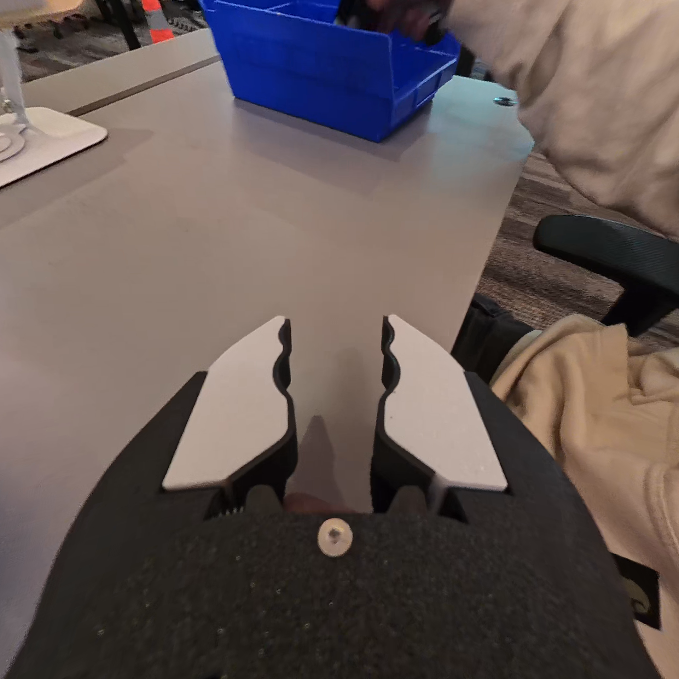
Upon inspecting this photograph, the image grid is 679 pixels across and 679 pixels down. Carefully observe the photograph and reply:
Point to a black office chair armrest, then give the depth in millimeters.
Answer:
(617,253), 329 millimeters

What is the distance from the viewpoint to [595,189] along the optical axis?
30.2 centimetres

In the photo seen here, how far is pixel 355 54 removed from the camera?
0.311 meters

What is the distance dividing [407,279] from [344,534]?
224 millimetres

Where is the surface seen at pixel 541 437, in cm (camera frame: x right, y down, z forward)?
(17.9, 8.6, 25.1)

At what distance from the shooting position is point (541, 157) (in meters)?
1.837

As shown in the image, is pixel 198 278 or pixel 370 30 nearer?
pixel 198 278

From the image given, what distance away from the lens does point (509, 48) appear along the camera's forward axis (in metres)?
0.273

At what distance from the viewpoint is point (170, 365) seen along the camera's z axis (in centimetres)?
19.9

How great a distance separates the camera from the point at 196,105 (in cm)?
43.0

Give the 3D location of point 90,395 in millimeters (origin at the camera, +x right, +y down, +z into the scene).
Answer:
(-163, 37, 186)

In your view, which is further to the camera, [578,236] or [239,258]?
[578,236]

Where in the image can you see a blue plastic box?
[312, 69]

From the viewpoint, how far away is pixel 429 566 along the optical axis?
0.045 metres

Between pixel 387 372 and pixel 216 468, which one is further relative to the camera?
pixel 387 372

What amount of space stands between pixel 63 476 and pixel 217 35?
53.1 cm

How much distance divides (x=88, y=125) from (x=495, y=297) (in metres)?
1.293

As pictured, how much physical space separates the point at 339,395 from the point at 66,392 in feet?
0.589

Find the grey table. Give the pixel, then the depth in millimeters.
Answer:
(220, 227), 281 millimeters

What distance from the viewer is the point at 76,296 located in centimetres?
23.0
